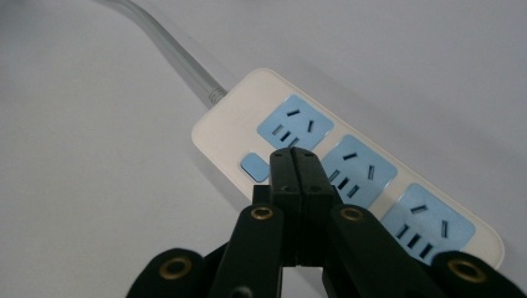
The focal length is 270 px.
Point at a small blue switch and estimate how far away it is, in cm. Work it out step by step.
Location: (252, 164)
Edges: (249, 174), (263, 160)
Apparent size = √((263 - 249)² + (174 - 160)²) = 20 px
Physical size ≈ 1.1 cm
Depth = focal length × physical size / apparent size = 270 × 1.1 / 20 = 14.8 cm
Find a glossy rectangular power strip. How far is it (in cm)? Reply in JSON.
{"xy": [266, 118], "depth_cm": 16.3}
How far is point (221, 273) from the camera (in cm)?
5.3
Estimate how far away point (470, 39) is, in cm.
18.9
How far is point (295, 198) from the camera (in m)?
0.077
